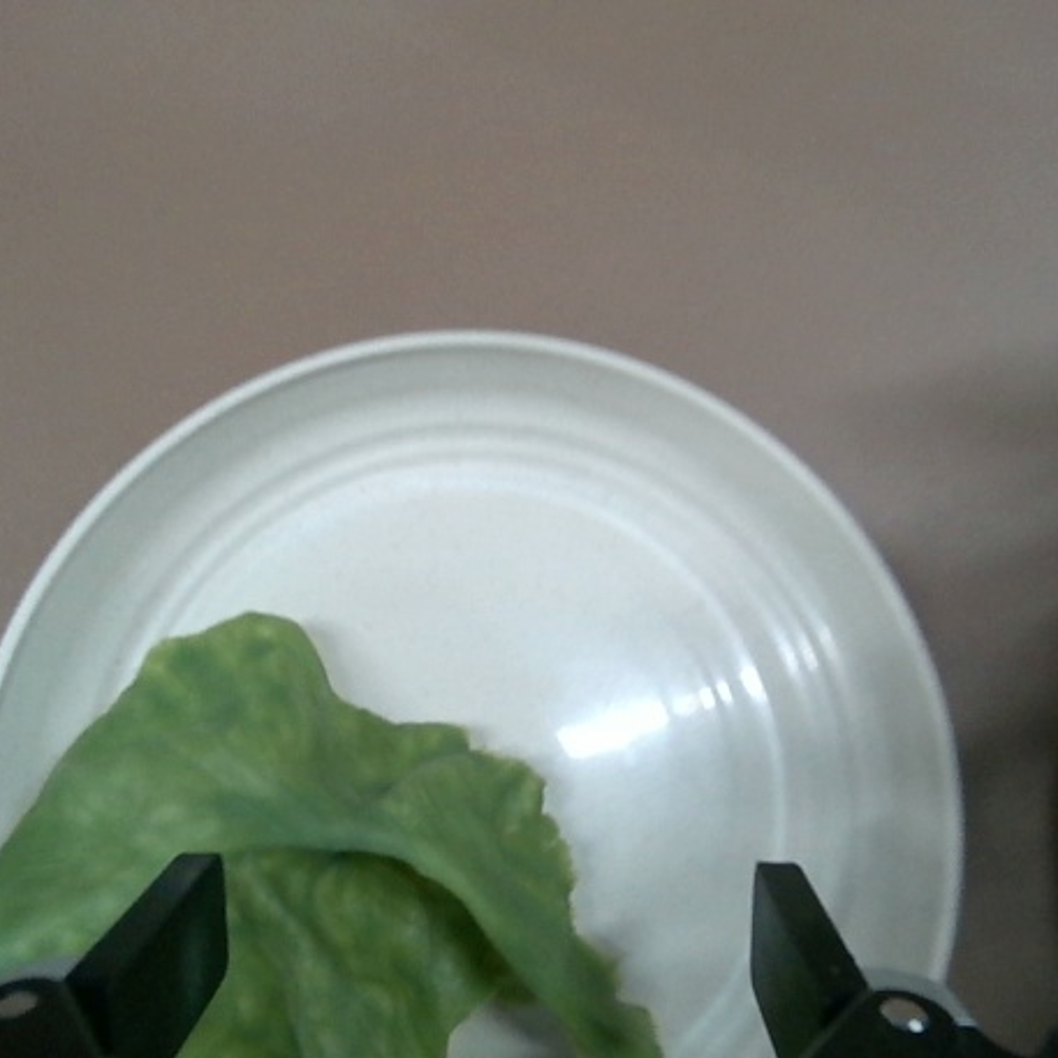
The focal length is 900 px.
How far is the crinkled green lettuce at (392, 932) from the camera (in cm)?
17.3
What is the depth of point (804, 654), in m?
0.21
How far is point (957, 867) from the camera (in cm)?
18.8
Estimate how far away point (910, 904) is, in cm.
18.9
